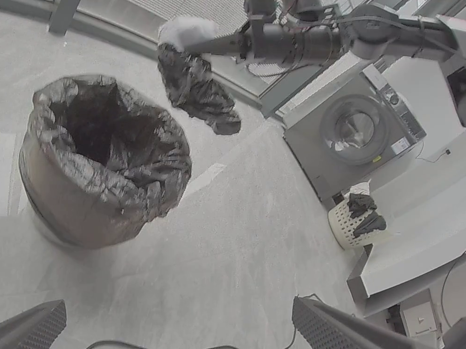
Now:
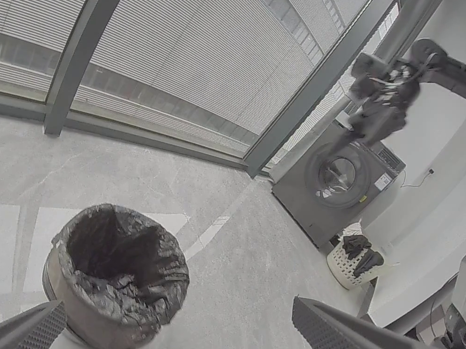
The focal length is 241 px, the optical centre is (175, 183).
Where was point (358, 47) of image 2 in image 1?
[399, 2]
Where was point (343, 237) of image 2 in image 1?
[349, 195]
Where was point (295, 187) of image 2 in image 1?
[307, 138]
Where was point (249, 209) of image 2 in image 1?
[259, 147]
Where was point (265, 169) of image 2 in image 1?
[279, 112]
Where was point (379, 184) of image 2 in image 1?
[396, 148]
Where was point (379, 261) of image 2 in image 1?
[382, 226]
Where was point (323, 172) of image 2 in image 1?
[341, 124]
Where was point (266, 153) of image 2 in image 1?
[283, 94]
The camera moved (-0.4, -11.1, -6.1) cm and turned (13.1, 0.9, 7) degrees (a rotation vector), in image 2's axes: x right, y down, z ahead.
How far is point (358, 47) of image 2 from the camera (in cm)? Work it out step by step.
In image 1: (399, 2)
Lens distortion: too large to triangulate
Depth by eye ≈ 116.4 cm
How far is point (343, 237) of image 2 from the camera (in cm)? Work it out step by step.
In image 1: (349, 195)
Lens distortion: too large to triangulate
Depth by eye ≈ 128.2 cm
